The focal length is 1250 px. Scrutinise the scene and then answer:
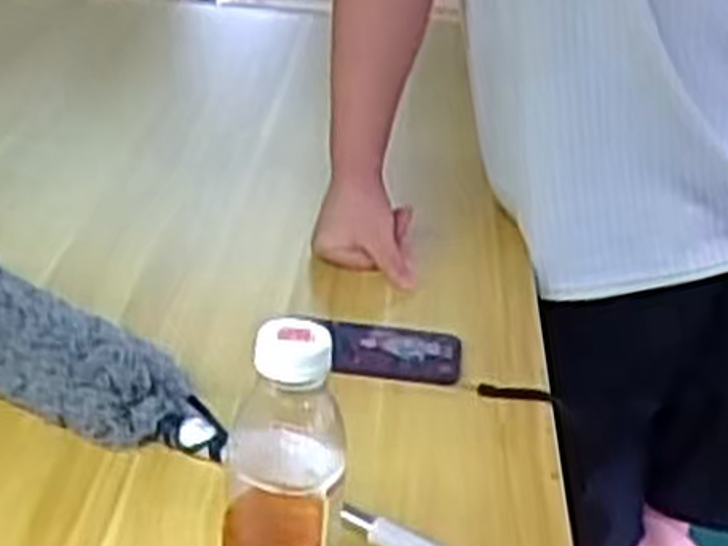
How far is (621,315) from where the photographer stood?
4.168 ft

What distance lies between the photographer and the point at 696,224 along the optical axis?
1.262m

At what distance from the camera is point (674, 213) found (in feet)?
4.103

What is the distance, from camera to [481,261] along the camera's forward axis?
4.170 ft

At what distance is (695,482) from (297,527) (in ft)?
2.631

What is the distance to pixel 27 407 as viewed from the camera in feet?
3.000

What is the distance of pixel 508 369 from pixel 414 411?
0.863 ft

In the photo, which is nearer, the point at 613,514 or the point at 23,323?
the point at 23,323

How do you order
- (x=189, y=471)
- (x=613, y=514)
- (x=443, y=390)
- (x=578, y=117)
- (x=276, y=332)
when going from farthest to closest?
(x=613, y=514), (x=578, y=117), (x=443, y=390), (x=189, y=471), (x=276, y=332)

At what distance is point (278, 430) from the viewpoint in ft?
2.375

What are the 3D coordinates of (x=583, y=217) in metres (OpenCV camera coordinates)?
(0.216, -0.054, 1.236)

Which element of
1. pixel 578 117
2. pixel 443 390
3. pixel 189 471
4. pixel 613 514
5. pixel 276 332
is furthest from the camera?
pixel 613 514

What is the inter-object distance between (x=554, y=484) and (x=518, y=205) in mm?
410

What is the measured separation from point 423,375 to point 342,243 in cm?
19.6

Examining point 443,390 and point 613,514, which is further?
point 613,514

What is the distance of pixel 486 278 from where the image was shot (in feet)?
4.084

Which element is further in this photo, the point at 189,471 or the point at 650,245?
the point at 650,245

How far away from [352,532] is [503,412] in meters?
0.239

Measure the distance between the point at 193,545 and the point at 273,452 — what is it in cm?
12.8

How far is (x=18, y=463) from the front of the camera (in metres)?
0.872

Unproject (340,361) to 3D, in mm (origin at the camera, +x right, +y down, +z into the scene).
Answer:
(-19, 75, 1043)

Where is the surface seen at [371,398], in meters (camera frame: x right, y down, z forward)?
(0.006, 0.103, 1.019)

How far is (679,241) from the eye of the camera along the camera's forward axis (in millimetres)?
1264
